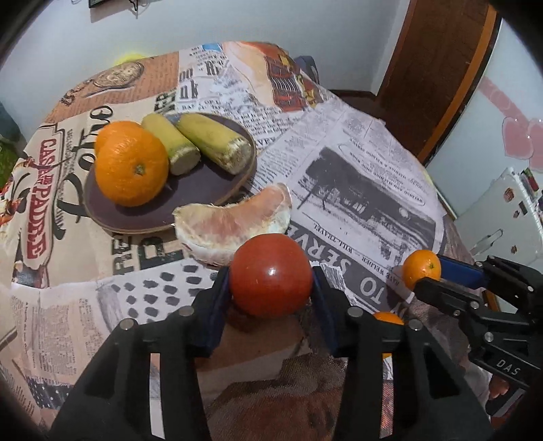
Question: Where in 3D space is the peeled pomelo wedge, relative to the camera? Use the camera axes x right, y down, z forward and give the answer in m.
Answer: [-0.041, 0.010, 0.133]

